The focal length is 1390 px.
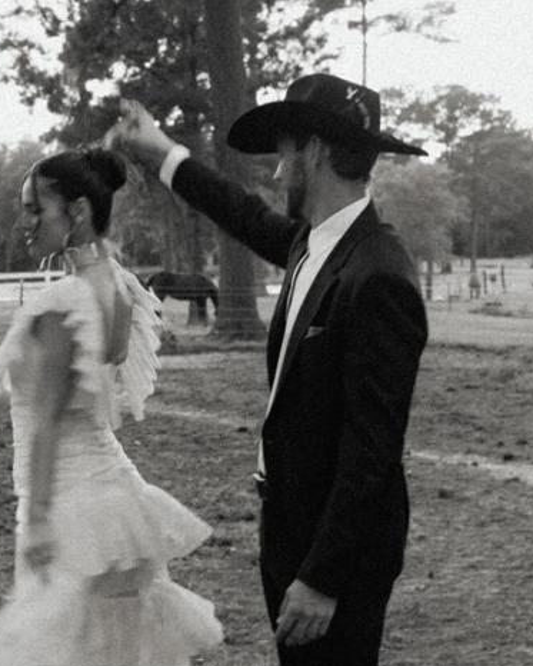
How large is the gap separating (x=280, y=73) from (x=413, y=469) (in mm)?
32900

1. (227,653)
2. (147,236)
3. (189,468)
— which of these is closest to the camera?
(227,653)

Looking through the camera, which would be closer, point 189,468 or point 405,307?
point 405,307

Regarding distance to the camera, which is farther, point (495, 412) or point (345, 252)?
point (495, 412)

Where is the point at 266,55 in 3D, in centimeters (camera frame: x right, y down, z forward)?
(-3, -847, 4332)

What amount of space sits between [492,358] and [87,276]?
1622 cm

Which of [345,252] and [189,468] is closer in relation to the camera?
[345,252]

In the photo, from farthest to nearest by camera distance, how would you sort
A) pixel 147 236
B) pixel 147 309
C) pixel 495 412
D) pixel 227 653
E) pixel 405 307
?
pixel 147 236, pixel 495 412, pixel 227 653, pixel 147 309, pixel 405 307

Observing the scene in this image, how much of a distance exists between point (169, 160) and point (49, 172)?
509 millimetres

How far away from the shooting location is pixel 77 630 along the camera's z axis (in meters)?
3.70

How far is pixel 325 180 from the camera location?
3.60m

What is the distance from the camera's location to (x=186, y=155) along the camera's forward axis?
14.5ft

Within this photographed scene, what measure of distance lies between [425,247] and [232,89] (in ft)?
167

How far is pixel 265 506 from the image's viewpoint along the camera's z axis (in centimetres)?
371

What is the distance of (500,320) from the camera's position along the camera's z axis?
38.6 meters

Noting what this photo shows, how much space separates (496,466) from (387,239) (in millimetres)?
8280

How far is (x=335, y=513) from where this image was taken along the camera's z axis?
3296 millimetres

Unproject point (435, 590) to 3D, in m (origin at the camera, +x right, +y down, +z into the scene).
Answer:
(0.94, 1.43, 7.72)

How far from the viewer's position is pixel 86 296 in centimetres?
378

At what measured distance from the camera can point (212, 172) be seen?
435 centimetres

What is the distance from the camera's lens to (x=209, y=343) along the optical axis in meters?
22.6

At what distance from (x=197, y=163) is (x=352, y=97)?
95 cm

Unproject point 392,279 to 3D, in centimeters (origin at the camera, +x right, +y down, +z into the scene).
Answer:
(30, -13, 334)
